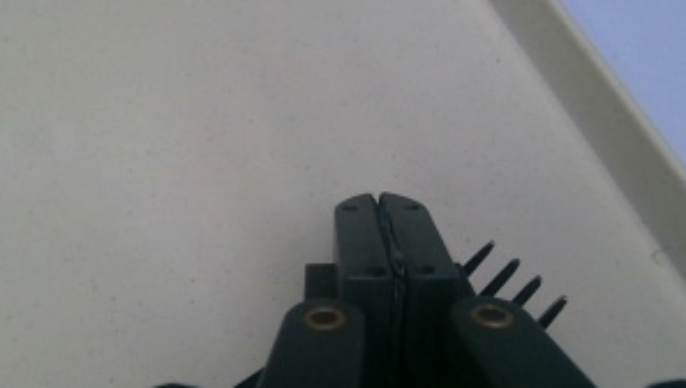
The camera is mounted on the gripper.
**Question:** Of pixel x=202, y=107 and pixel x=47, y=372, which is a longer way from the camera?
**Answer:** pixel x=202, y=107

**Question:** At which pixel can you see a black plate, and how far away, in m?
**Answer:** This photo doesn't show any black plate.

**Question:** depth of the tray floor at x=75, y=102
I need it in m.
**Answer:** 0.126 m

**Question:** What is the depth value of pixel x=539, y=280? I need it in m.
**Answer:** 0.116 m

